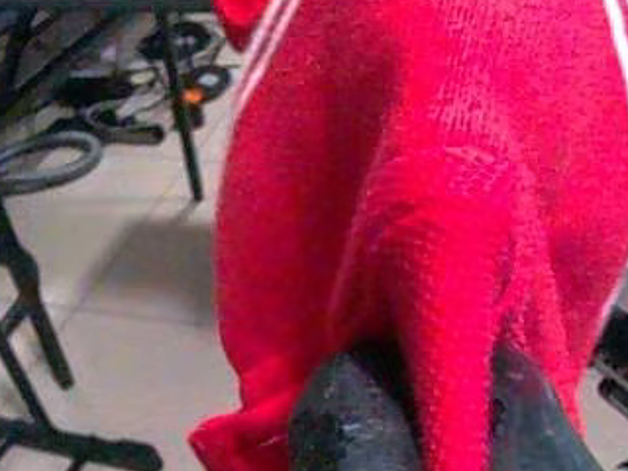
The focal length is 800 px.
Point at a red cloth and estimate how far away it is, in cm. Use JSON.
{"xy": [444, 171], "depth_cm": 8.0}
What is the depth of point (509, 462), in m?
0.066
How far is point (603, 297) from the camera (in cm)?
12.6
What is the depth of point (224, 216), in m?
0.130
